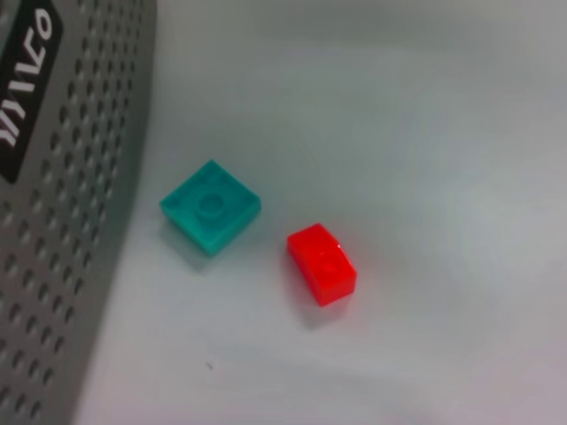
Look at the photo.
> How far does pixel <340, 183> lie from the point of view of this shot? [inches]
9.7 in
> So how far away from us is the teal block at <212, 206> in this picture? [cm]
23.4 cm
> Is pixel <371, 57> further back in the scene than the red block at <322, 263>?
Yes
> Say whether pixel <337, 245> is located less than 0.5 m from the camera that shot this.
Yes
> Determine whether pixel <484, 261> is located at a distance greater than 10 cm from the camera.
Yes
